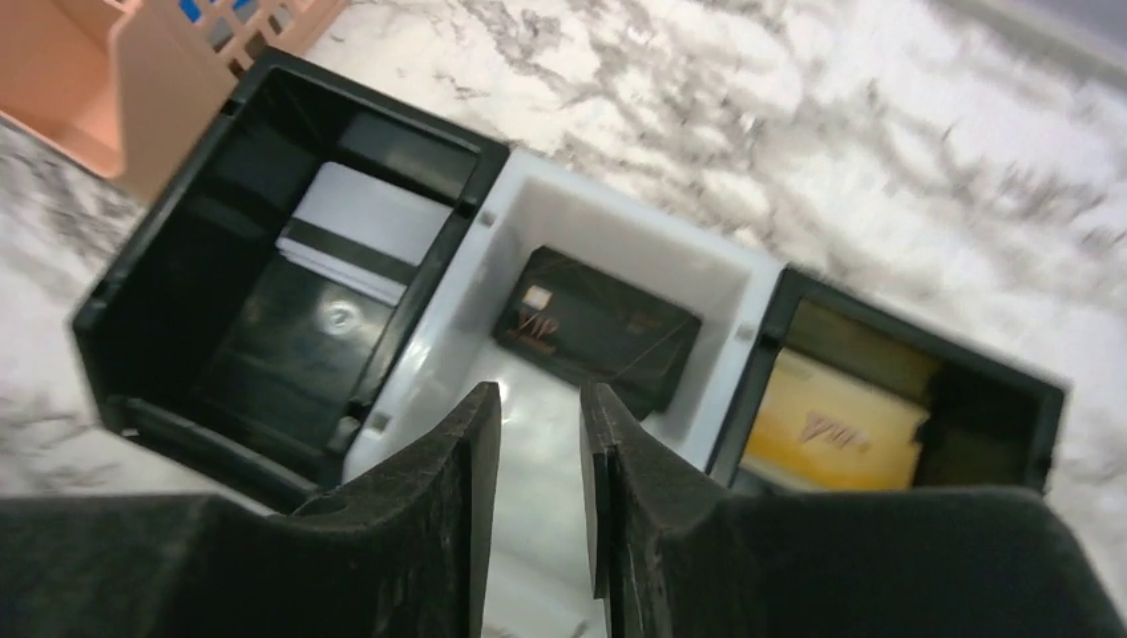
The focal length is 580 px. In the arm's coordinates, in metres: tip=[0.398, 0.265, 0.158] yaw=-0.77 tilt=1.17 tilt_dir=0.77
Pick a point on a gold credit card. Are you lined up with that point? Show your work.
Gold credit card: at (831, 441)
Going straight down, the gripper lands at: (526, 443)
Error right in the picture ≈ 0.146 m
Error up in the picture ≈ -0.002 m
Picture right, in the arm's axes = (cos(yaw), sin(yaw)) = (cos(-0.77), sin(-0.77)) = (0.718, -0.696)
Picture up, in the arm's axes = (-sin(yaw), cos(yaw)) = (0.696, 0.718)
Move = error right × picture right + error up × picture up = 0.146 × (0.718, -0.696) + (-0.002) × (0.696, 0.718) = (0.103, -0.103) m
New position = tip + move = (0.398, 0.265) + (0.103, -0.103) = (0.501, 0.162) m
Length of the move = √(0.103² + (-0.103)²) = 0.146 m
Lined up (within 0.02 m)? 0.146 ≥ 0.02, so no
